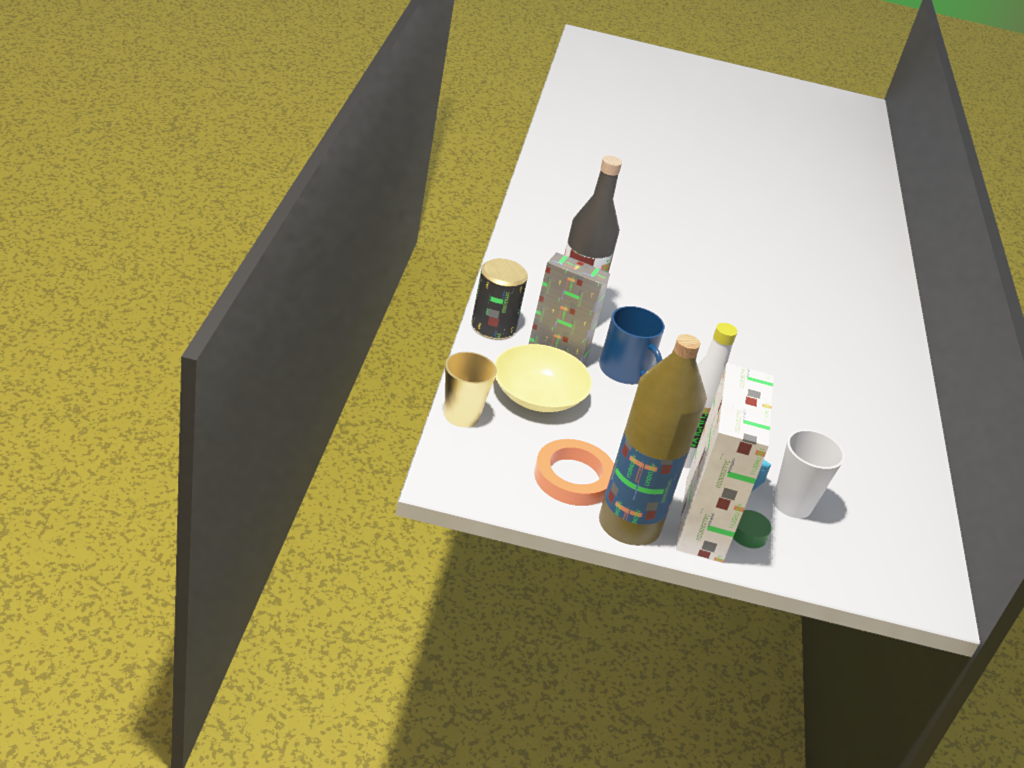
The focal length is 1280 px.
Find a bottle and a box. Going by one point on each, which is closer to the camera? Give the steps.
Bottle: at (654, 446), depth ≈ 161.5 cm
Box: at (569, 306), depth ≈ 194.5 cm
Compare the depths: 161.5 < 194.5
Answer: bottle
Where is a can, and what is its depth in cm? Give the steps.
Location: (499, 298)
Opposite edges: (491, 338), (507, 259)
Size in pixels = sqrt((507 - 491)^2 + (338 - 259)^2) = 81 px
Physical size ≈ 12.7 cm
Depth = focal length * physical size / size in pixels = 1280 * 12.7 / 81 = 200.7 cm
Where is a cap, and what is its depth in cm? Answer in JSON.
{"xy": [752, 529], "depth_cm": 175.4}
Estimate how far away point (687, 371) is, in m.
1.572
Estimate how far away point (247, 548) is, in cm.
222.4
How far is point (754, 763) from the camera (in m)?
2.359
